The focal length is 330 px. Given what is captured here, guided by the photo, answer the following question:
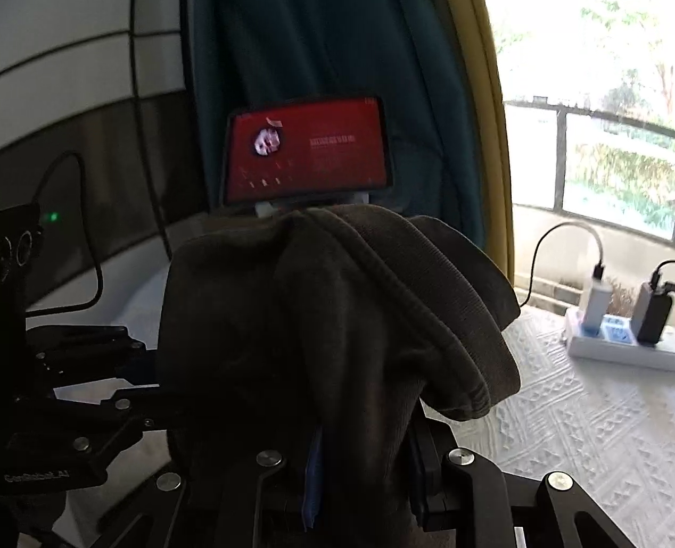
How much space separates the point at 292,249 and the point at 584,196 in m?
1.932

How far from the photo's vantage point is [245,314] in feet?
0.423

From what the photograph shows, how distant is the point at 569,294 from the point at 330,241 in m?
1.709

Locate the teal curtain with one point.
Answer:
(313, 28)

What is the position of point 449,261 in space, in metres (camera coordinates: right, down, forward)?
(0.038, -0.005, 0.107)

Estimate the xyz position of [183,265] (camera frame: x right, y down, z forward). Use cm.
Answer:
(-7.7, -0.6, 15.1)

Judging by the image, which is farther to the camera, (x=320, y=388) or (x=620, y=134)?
(x=620, y=134)

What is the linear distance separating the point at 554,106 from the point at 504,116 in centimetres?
156.0

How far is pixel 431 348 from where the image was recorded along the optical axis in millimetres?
94

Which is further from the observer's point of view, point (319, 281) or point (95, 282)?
point (95, 282)

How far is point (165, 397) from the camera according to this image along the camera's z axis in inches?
4.68

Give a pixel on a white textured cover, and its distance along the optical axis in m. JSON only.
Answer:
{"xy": [606, 454], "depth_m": 0.179}

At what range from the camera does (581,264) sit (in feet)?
4.560

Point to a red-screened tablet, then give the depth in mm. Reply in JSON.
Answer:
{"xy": [308, 149], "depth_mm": 448}

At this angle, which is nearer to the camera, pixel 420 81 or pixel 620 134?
pixel 420 81

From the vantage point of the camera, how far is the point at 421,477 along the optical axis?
70 mm

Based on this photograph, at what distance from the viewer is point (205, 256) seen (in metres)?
0.149

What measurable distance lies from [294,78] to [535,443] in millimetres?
626

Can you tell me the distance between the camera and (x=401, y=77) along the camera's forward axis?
0.386 m

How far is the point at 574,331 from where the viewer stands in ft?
0.996
